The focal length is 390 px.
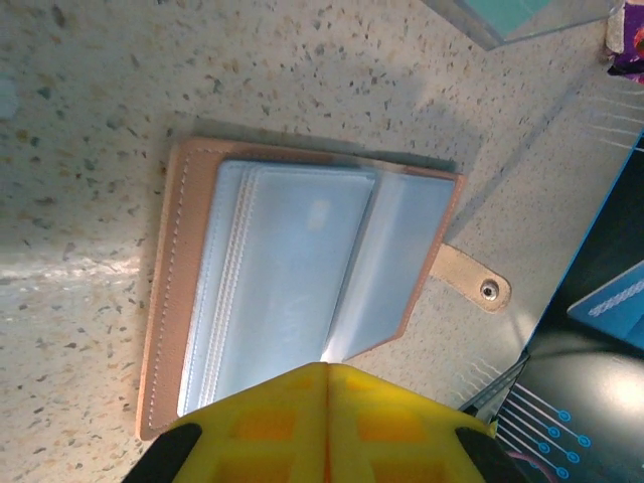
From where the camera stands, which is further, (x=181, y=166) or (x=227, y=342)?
(x=227, y=342)

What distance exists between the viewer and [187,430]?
62 millimetres

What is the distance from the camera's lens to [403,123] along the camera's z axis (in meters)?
0.16

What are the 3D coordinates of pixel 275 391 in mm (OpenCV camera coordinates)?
(-9, 29, 75)

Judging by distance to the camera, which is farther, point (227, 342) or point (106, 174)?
point (227, 342)

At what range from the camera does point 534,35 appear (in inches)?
7.96

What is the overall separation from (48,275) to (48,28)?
0.06 metres

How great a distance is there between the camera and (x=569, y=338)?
63.1 cm

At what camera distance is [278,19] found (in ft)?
0.35

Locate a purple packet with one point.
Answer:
(632,50)

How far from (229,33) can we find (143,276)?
7.1 centimetres

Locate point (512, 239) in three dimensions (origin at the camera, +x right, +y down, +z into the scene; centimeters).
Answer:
(16.4, -0.1, 33.5)

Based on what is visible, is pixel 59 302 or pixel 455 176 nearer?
pixel 59 302

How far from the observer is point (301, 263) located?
0.14m

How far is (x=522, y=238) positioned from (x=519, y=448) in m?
0.53

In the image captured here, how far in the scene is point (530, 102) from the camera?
0.24 metres

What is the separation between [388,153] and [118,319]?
119 mm

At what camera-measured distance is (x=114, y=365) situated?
0.393 ft
